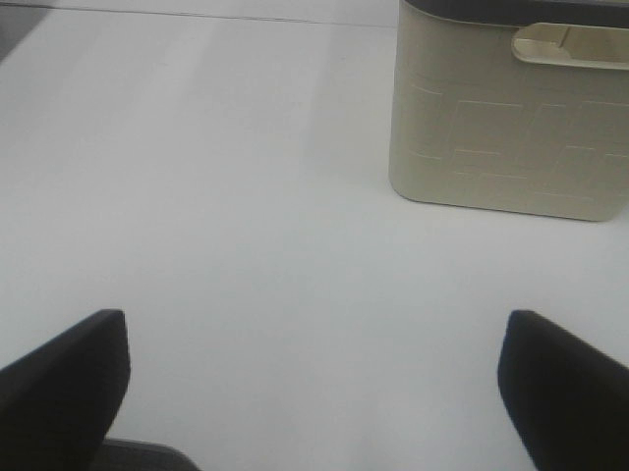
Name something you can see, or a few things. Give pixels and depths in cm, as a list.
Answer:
- beige bin (512, 127): 37.6 cm

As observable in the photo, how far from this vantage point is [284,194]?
47.3cm

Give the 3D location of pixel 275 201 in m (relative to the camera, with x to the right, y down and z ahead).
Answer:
(-0.037, -0.016, 0.468)

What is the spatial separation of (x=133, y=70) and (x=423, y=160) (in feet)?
1.291

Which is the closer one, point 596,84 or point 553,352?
point 553,352

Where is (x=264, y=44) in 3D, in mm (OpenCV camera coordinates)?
(-66, -230, 651)

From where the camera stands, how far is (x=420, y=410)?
13.36 inches

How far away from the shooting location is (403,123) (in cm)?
40.2

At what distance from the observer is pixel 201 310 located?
39.1 centimetres

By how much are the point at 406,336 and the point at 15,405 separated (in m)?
0.326

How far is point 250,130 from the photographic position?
53.7 centimetres

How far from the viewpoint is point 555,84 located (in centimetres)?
34.0

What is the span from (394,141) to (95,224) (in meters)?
0.279

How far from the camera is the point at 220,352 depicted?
368mm

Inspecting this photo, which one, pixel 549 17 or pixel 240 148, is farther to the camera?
pixel 240 148

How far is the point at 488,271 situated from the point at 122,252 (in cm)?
31.4

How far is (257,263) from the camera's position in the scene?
421 millimetres

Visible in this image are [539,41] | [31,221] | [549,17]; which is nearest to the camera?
[549,17]
